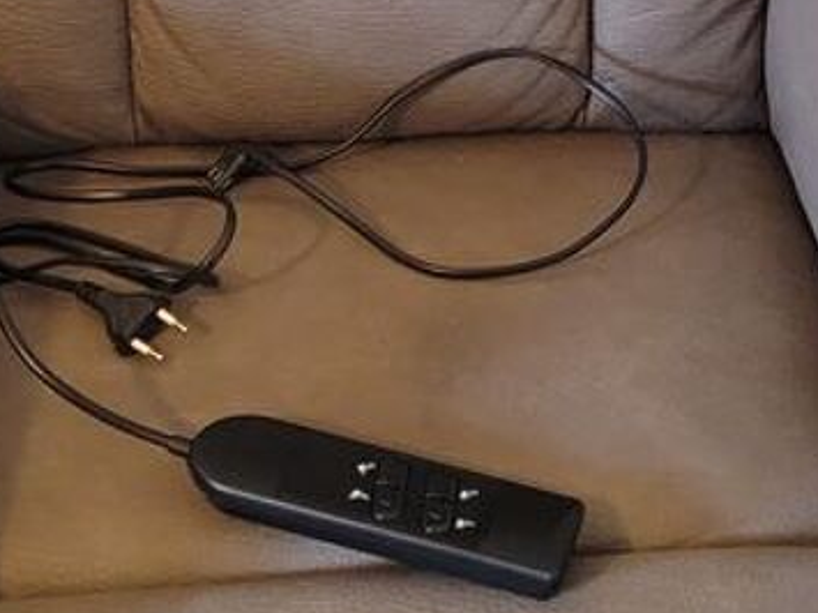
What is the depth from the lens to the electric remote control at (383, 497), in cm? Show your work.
Edge pixels: (185, 450), (578, 557)
Real size across the line of sight ≈ 16.5 cm
Size in pixels = √((578 − 185)² + (557 − 450)²) = 407 px
Focal length ≈ 2310 px
Distance = focal length × real size / size in pixels = 2310 × 16.5 / 407 = 93.6 cm
